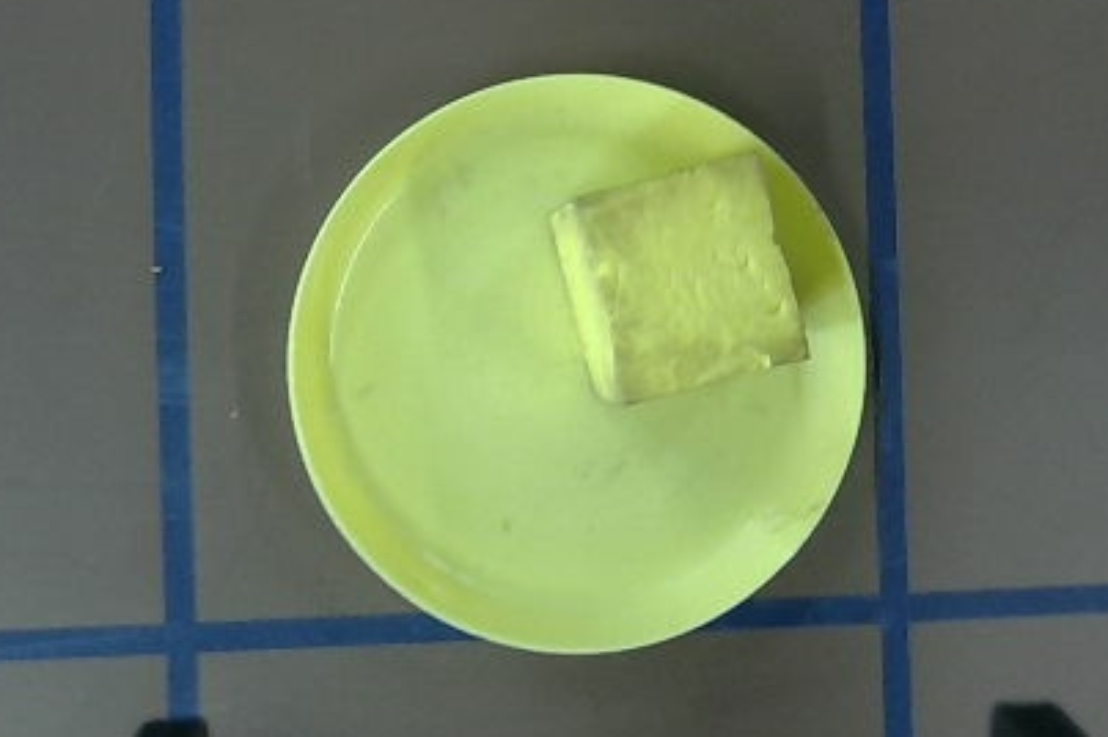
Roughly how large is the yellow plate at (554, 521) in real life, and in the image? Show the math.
Actual size ≈ 18.5 cm
Edges: (577, 75), (577, 650)
Apparent size = 650 − 75 = 575 px
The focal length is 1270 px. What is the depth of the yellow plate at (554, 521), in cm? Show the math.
Distance from the camera = focal length × actual size / apparent size = 1270 × 18.5 / 575 = 40.9 cm
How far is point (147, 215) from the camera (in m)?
0.419
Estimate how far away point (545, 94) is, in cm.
42.0
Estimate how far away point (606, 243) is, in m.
0.403
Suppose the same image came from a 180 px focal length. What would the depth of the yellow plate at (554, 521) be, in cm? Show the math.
Distance from the camera = focal length × actual size / apparent size = 180 × 18.5 / 575 = 5.8 cm
